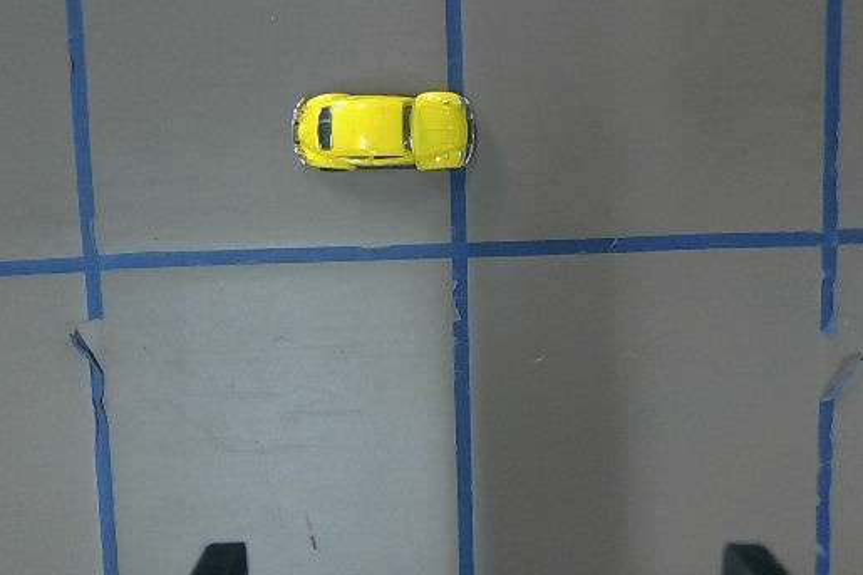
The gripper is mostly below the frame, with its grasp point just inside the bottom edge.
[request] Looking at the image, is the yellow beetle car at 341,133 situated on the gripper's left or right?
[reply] left
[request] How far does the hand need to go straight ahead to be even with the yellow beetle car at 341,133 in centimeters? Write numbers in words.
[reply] thirty-two centimetres
